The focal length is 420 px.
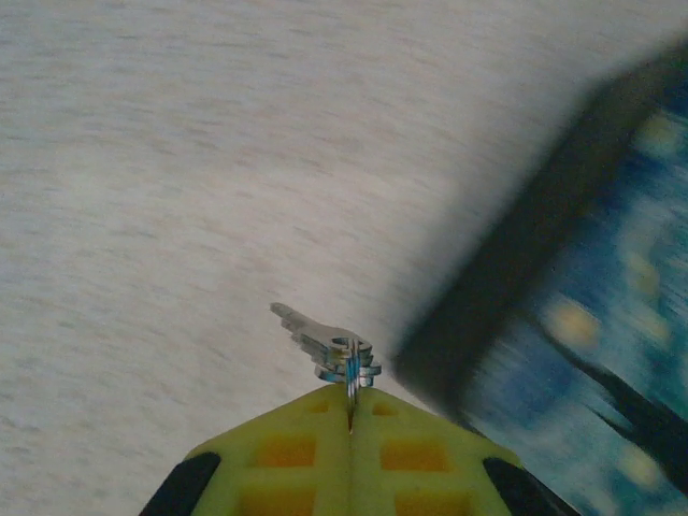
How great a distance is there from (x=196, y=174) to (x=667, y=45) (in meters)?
0.324

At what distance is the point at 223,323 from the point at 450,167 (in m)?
0.155

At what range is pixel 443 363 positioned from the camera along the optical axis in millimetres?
171

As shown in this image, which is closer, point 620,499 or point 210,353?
point 620,499

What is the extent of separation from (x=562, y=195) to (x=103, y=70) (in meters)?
0.229

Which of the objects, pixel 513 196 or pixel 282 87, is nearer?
pixel 282 87

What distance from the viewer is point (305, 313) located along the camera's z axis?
0.223 metres

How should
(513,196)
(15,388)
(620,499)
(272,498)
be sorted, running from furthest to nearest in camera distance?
(513,196) > (15,388) > (620,499) > (272,498)

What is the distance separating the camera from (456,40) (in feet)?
0.822

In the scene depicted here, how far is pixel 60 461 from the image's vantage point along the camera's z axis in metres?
0.195

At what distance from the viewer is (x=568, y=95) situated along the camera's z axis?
266mm

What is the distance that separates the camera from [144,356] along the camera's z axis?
205mm

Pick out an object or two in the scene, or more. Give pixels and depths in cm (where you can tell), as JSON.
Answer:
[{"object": "key", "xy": [328, 346]}, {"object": "speckled counter", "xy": [194, 194], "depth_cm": 21.3}, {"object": "black box", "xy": [559, 323], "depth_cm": 15.8}]

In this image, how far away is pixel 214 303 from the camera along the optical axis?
0.213 m

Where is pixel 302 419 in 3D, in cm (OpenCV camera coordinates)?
(-0.7, 2.9, 7.4)

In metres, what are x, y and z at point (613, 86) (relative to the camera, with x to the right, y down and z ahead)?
(0.170, -0.108, 0.261)

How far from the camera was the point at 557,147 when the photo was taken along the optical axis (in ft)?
0.860

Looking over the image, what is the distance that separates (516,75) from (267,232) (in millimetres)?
182
